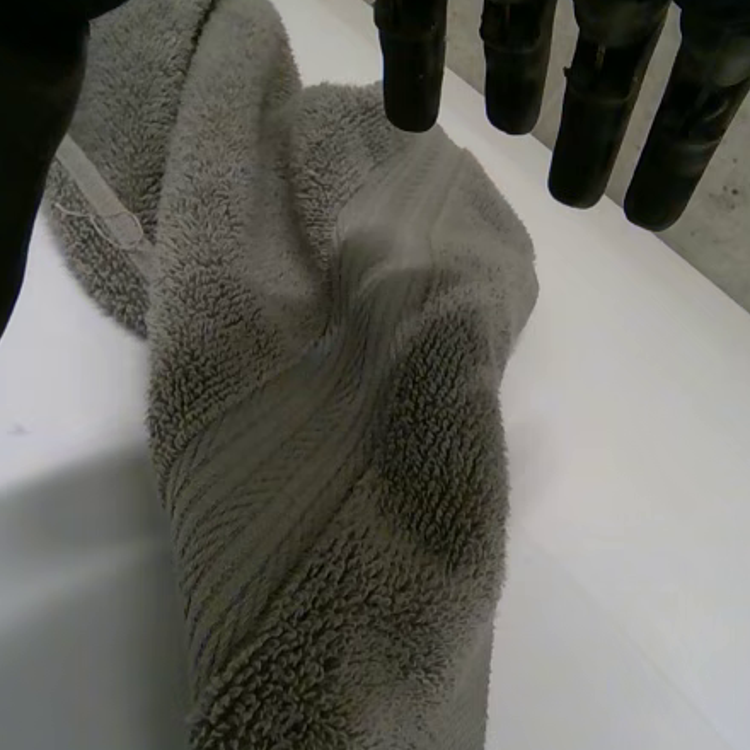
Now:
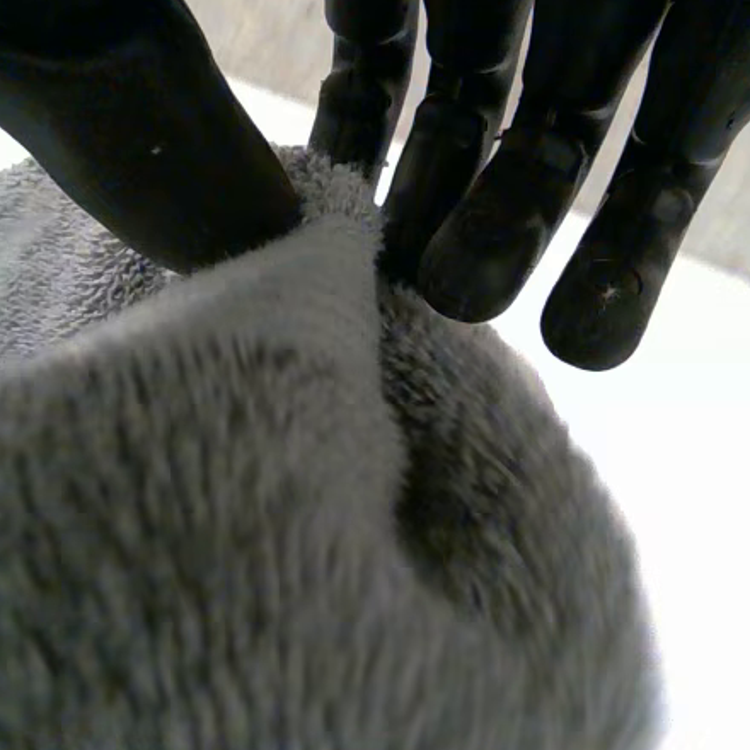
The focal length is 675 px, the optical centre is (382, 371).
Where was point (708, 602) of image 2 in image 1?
[680, 514]
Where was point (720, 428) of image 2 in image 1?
[710, 402]
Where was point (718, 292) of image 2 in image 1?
[724, 308]
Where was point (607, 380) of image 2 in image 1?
[631, 336]
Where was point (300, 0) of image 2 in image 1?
out of view
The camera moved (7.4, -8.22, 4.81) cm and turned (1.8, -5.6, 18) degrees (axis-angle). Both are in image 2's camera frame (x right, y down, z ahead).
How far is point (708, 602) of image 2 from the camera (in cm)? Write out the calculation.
Match in image 1: (680, 514)
Lens distortion: small
Corrected for the turn = (680, 514) rotated by (-1.8, 5.6, -18) degrees = (799, 428)
Disparity in y = 428 - 602 = -174 px
Pixels from centre = 428 - 371 = 57 px
Depth = (focal length * move down - pixels from centre * move ahead) / disparity = (675 * (-8.22) - 57 * 4.81) / (-174) = (-5548.5 - 274.17) / (-174) = -5822.67 / (-174) = 33.5 cm
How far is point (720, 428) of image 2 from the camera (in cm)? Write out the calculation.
Match in image 1: (710, 402)
Lens distortion: small
Corrected for the turn = (710, 402) rotated by (-1.8, 5.6, -18) degrees = (791, 306)
Disparity in y = 306 - 428 = -122 px
Pixels from centre = 306 - 371 = -65 px
Depth = (focal length * move down - pixels from centre * move ahead) / disparity = (675 * (-8.22) - (-65) * 4.81) / (-122) = (-5548.5 - (-312.65)) / (-122) = -5235.85 / (-122) = 42.9 cm
